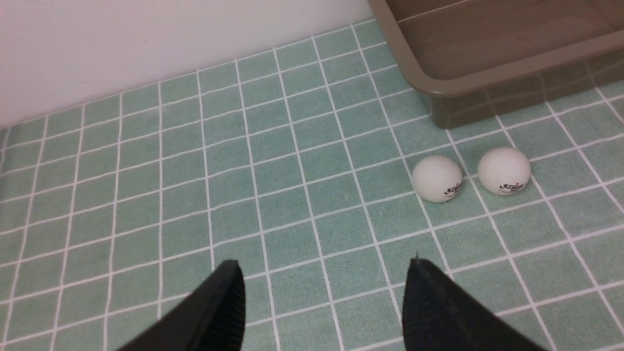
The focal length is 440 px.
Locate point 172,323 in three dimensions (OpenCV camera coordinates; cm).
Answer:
(-2.6, 2.7, 8.2)

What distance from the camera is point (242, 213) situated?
413 millimetres

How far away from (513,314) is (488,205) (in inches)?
3.58

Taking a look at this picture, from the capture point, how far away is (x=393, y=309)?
0.340 meters

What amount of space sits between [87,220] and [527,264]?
0.404 meters

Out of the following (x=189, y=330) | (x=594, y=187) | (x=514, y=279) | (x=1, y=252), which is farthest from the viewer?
(x=1, y=252)

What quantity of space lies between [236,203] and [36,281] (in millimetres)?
199

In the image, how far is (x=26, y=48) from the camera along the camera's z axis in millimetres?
473

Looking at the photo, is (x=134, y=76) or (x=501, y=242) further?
(x=134, y=76)

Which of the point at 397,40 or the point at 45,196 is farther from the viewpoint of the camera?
the point at 45,196

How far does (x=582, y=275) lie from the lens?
0.328m

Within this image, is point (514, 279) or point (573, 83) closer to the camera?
point (514, 279)

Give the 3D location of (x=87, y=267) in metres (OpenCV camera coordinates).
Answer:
(-0.210, 0.080, 0.411)

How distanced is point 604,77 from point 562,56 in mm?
95

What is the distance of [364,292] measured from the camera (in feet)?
1.153

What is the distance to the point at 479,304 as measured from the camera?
92 mm

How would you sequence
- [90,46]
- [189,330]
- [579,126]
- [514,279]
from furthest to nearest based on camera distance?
1. [90,46]
2. [579,126]
3. [514,279]
4. [189,330]

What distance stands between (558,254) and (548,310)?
4.6 cm

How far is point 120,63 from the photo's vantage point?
513mm

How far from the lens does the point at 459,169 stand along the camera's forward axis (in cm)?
36.7

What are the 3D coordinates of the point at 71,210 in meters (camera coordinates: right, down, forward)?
(-0.248, 0.030, 0.453)

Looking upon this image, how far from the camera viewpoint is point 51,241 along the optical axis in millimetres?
436

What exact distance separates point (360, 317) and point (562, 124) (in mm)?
253
